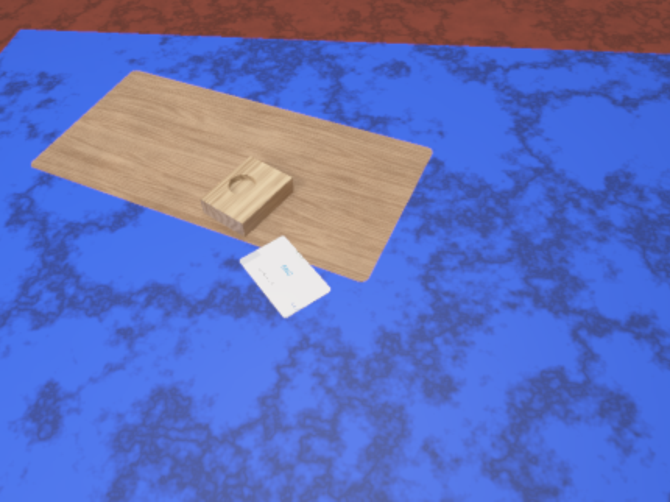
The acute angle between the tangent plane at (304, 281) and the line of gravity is 90°.
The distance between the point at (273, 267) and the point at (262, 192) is 9 centimetres.
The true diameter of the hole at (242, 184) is 3 centimetres.
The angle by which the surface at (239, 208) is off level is 0°.
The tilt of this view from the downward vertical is 39°.
